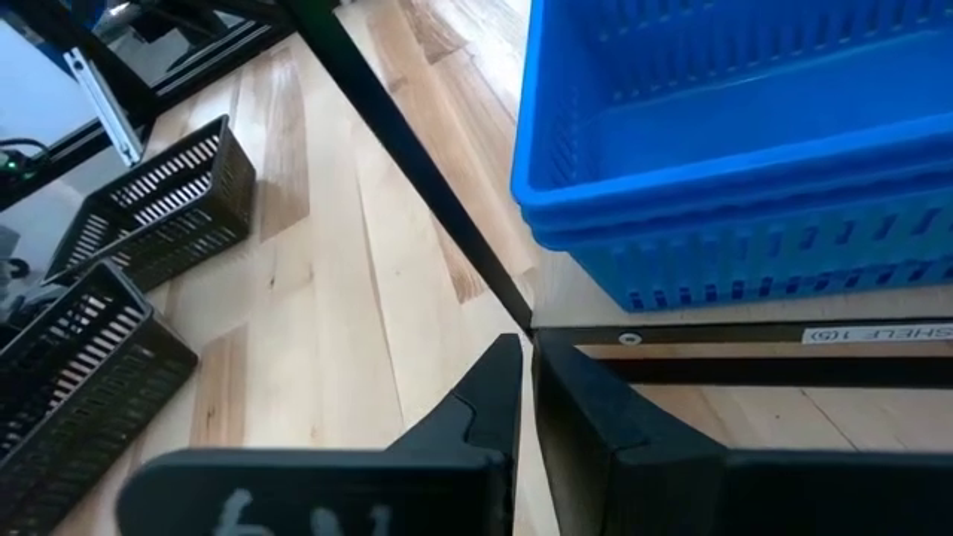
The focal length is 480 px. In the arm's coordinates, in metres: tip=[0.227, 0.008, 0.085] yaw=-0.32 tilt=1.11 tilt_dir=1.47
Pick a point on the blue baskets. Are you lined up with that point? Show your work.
Blue baskets: pixel (745, 136)
Spot straight below the gripper: (611, 481)
Offset right in the image ≈ 0.083 m
Offset up in the image ≈ 0.105 m
Image right, in the arm's axes = (cos(yaw), sin(yaw)) = (cos(-0.32), sin(-0.32)) = (0.949, -0.315)
Image up, in the arm's axes = (-sin(yaw), cos(yaw)) = (0.315, 0.949)
Move = offset right × image right + offset up × image up = 0.083 × (0.949, -0.315) + 0.105 × (0.315, 0.949) = (0.112, 0.073) m
Target = tip + move = (0.227, 0.008) + (0.112, 0.073) = (0.339, 0.081) m
Distance to move = √(0.112² + 0.073²) = 0.134 m
Lined up (within 0.02 m)? 0.134 ≥ 0.02, so no
